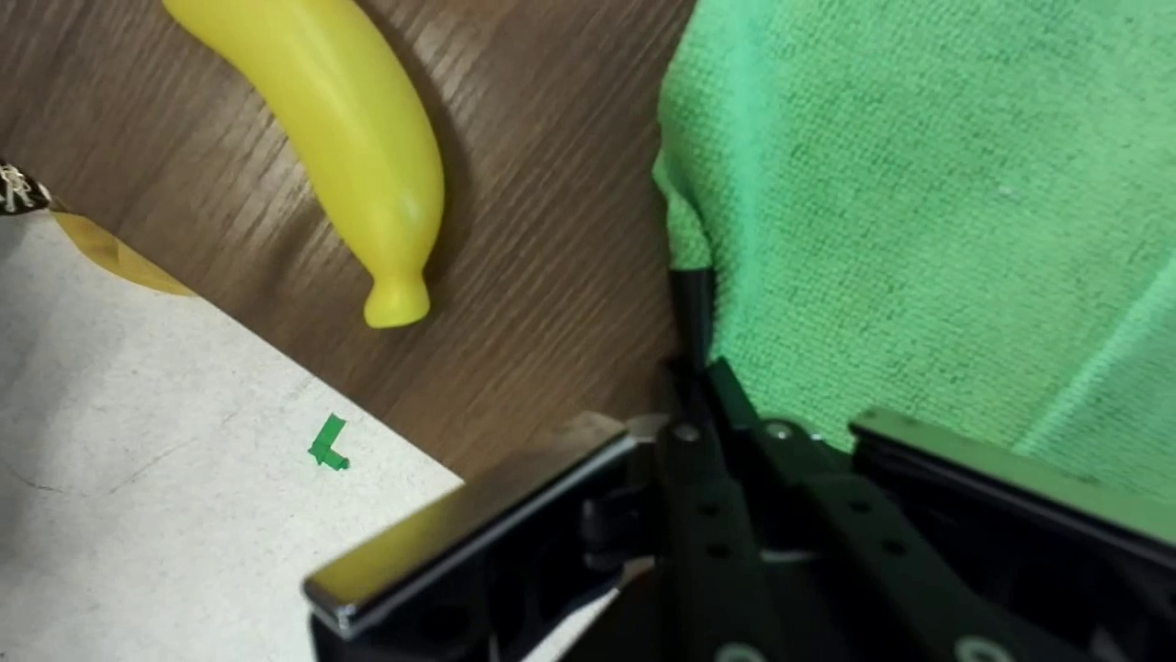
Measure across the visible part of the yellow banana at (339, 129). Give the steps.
True span ≈ 3.1 cm
Edges: (298, 156), (412, 83)
Span in the image = √((412 - 298)² + (156 - 83)²) = 135 px
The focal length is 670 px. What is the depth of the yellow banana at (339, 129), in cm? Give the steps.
Distance = focal length · true span / span in the image = 670 · 3.1 / 135 = 15.4 cm
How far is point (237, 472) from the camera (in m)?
0.96
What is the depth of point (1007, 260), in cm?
17.3
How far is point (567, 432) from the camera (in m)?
0.12
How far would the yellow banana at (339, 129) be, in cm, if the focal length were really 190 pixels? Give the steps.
Distance = focal length · true span / span in the image = 190 · 3.1 / 135 = 4.4 cm
